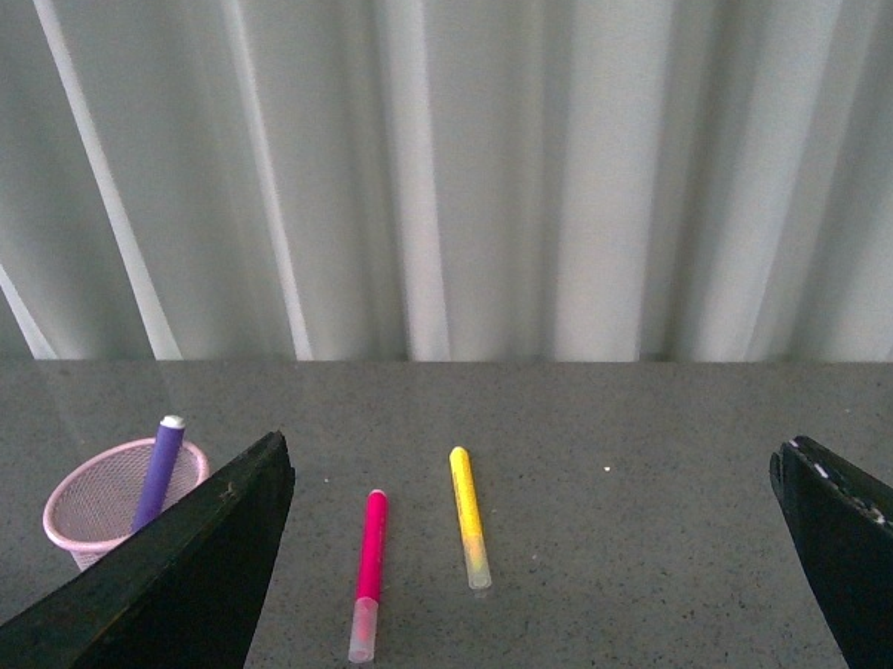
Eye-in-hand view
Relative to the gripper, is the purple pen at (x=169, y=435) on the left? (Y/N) Y
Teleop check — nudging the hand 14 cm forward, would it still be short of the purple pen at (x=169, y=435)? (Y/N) Y
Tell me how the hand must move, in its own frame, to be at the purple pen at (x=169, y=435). left 18.1 cm, down 15.3 cm, forward 17.8 cm
